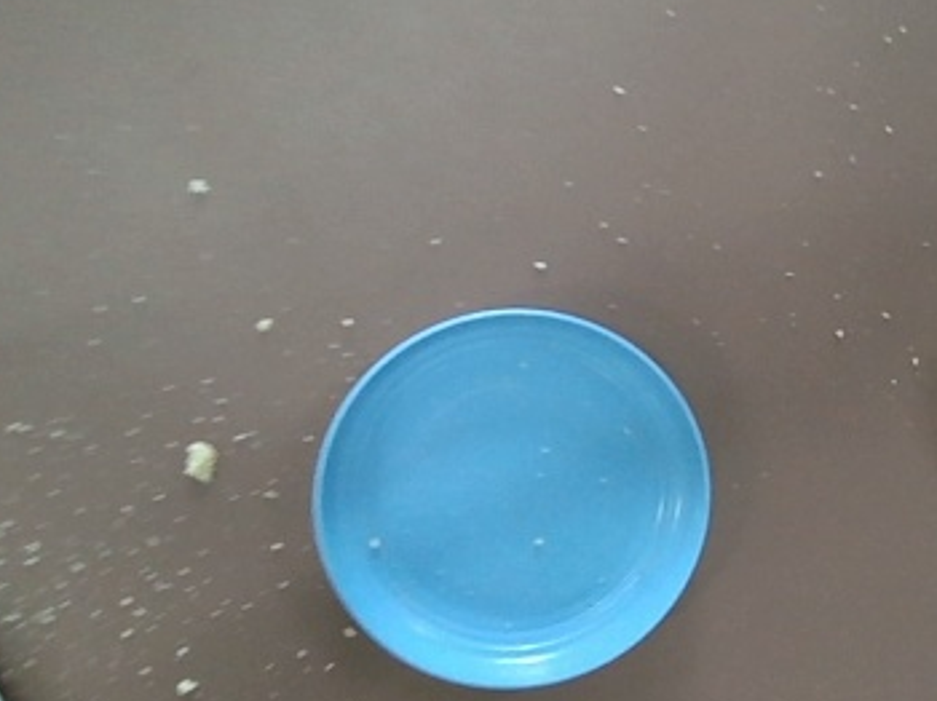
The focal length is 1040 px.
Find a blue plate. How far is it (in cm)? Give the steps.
Pixel: (509, 507)
Endpoints: (314, 498), (708, 498)
Span in pixels = 708 - 314 = 394 px
Physical span ≈ 19.7 cm
Distance = focal length × physical span / span in pixels = 1040 × 19.7 / 394 = 52.0 cm
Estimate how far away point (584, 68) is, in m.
0.496
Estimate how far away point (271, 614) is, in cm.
53.8
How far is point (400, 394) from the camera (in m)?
0.506
